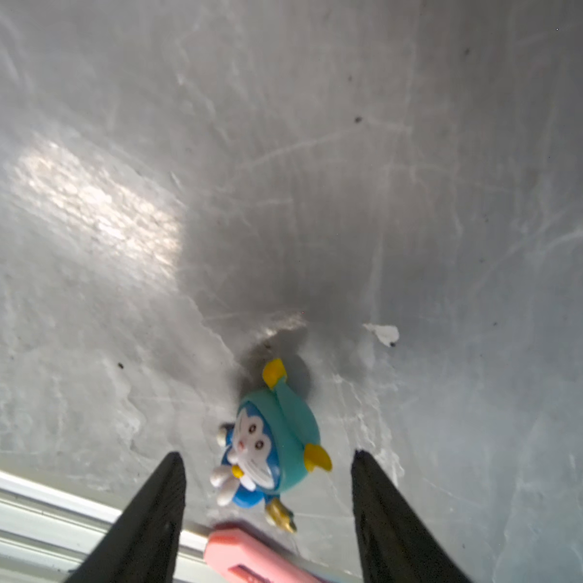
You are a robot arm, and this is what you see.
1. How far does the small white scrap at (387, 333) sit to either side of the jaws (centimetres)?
3.9 to the right
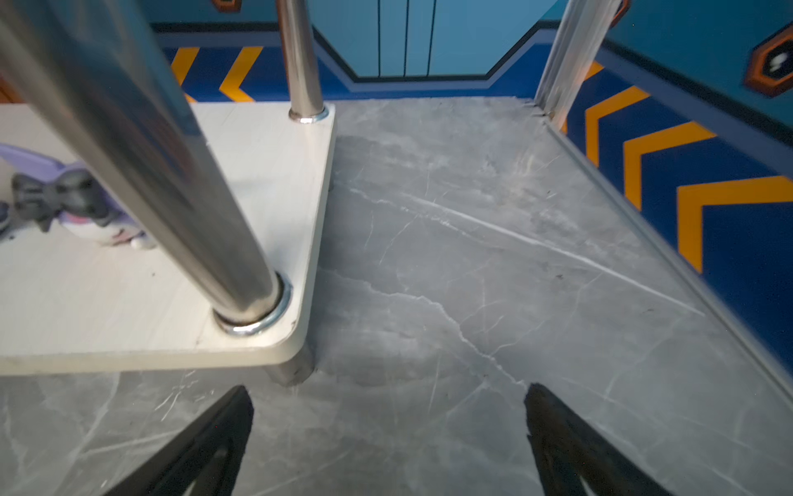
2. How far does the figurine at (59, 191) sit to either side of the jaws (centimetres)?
11.8 to the left
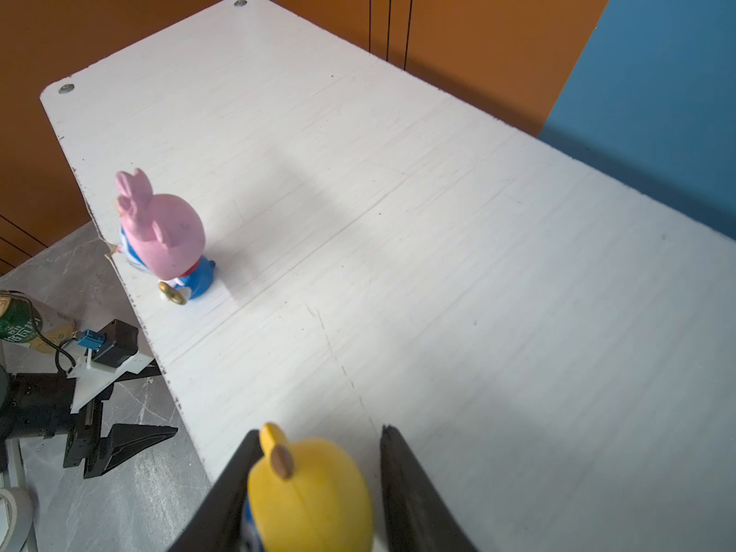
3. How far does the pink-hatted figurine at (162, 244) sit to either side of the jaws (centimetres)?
5.3 to the left
